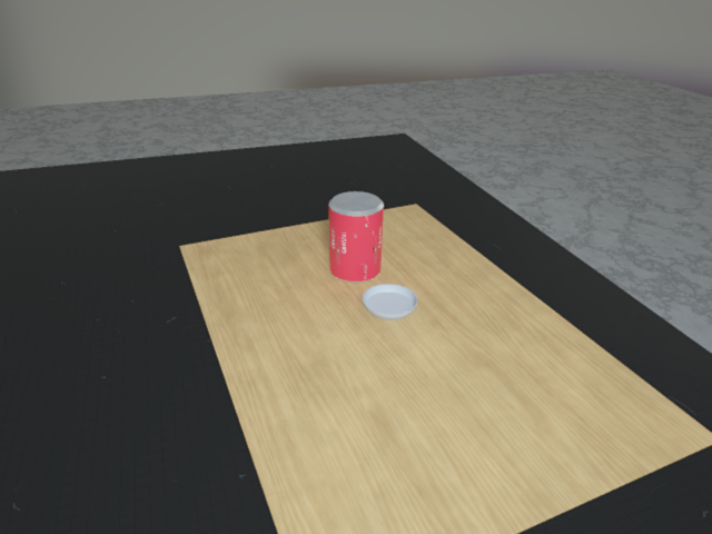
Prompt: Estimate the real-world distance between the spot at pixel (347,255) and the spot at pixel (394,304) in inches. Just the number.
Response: 3.6

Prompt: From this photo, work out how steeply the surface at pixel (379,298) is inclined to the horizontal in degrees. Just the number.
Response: 2

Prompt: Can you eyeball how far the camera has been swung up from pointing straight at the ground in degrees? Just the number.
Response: 59

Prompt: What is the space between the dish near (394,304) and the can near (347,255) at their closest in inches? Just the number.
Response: 1.1

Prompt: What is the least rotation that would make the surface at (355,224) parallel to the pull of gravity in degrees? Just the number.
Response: 0

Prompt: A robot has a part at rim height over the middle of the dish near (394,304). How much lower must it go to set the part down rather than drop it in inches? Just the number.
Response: 0.4

